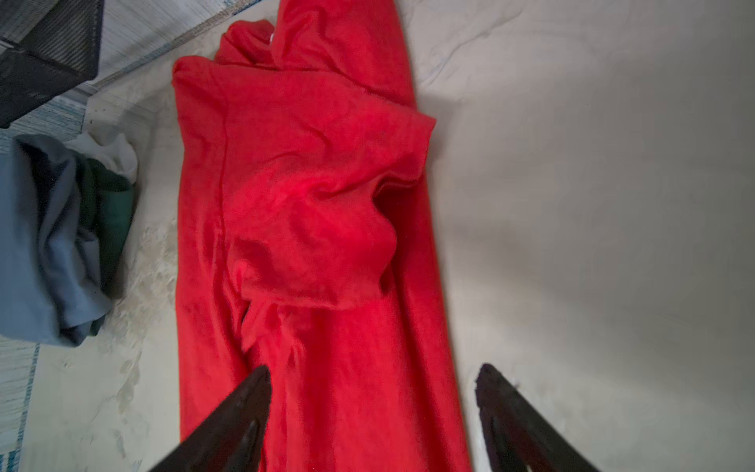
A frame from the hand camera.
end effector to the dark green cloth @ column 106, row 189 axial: 24.8 centimetres
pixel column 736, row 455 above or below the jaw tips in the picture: below
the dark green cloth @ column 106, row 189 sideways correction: left: 31.6 centimetres
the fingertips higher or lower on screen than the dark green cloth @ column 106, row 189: lower
